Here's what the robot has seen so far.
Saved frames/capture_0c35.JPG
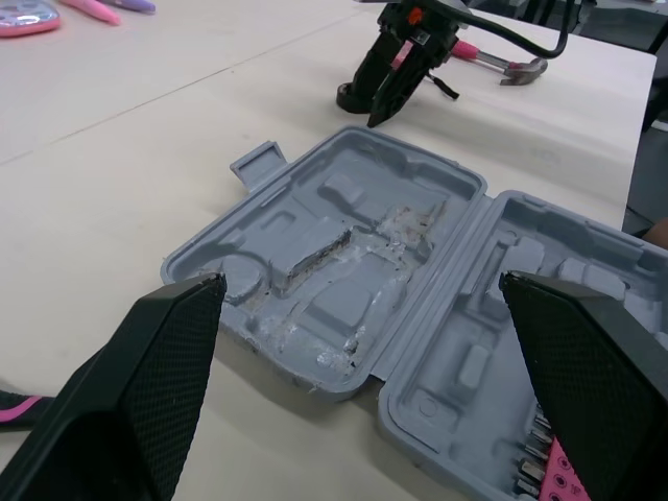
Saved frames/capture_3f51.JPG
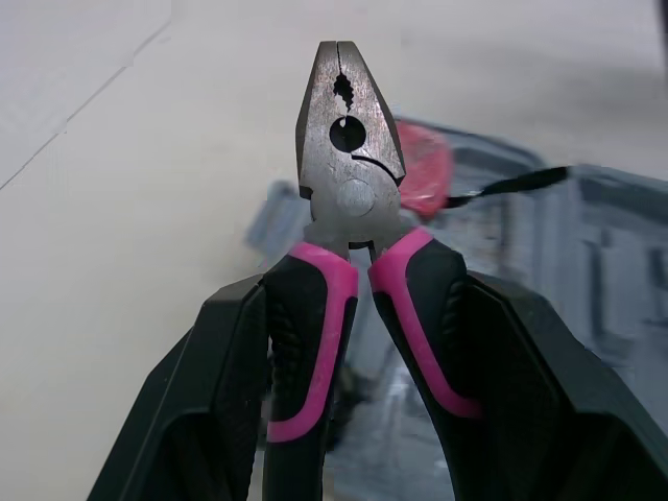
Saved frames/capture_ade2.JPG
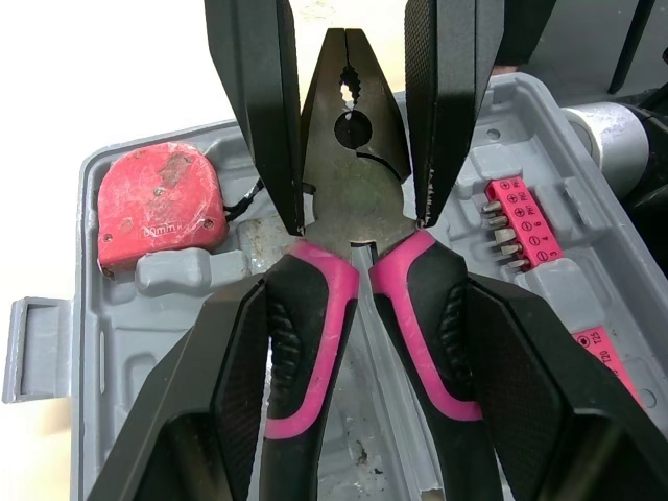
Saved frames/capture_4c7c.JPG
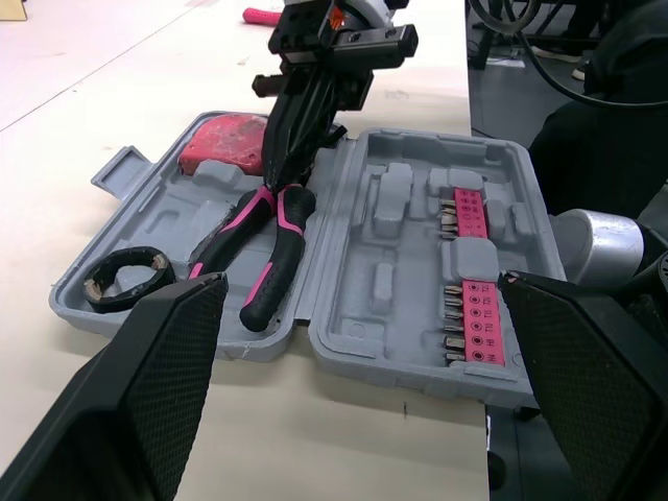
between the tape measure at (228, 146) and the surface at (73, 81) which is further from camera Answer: the surface at (73, 81)
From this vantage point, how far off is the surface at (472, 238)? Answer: 22.3 cm
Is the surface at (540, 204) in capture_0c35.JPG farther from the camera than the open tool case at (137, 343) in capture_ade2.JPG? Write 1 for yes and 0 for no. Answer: 1
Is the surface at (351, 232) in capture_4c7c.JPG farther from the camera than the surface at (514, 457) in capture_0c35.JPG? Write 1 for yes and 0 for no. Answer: 1
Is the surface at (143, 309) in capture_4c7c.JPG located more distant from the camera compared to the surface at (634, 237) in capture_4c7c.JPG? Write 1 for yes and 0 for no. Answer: 0
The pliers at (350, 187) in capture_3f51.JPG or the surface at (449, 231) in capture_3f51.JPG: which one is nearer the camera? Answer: the pliers at (350, 187) in capture_3f51.JPG
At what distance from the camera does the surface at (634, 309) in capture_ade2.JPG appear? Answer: 17.3 cm
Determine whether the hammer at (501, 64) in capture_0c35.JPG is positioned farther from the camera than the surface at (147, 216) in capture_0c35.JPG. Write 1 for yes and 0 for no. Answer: 1
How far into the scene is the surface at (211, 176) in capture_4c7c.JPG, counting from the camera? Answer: 26.8 cm
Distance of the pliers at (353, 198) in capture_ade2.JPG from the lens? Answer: 9.6 cm
